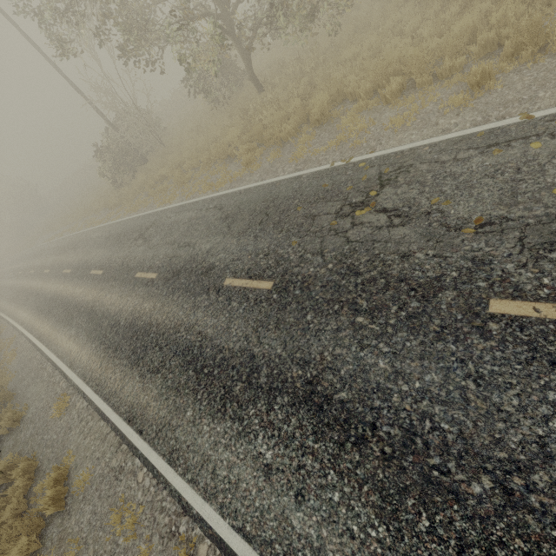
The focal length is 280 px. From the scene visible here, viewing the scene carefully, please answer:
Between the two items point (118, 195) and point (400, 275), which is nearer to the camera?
point (400, 275)

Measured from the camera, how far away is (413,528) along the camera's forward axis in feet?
8.75

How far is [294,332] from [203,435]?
2284mm

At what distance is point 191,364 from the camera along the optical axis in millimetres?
5684

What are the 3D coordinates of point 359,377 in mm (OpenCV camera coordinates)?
(1073, 1315, 3674)

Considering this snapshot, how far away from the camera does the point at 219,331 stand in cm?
572

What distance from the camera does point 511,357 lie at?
115 inches

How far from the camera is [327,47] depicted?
12.5 m

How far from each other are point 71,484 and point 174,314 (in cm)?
416

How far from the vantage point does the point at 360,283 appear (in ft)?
14.6

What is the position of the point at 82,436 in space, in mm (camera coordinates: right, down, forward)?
(-4785, 3890, 6820)

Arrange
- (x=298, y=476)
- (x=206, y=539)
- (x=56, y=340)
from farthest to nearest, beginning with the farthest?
(x=56, y=340)
(x=206, y=539)
(x=298, y=476)

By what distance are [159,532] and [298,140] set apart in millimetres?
9941

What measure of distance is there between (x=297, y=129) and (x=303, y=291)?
272 inches

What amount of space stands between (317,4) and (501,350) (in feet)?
43.2

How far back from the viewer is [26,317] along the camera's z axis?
15.5 m

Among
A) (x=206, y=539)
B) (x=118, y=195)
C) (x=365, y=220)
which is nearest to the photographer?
(x=206, y=539)

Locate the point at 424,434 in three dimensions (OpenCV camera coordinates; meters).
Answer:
(1.57, 1.68, 2.98)

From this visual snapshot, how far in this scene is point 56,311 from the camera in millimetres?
12898

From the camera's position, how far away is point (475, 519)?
247cm

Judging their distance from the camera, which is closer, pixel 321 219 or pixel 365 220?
pixel 365 220

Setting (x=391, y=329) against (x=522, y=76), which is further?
(x=522, y=76)

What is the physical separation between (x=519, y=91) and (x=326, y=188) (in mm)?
3871
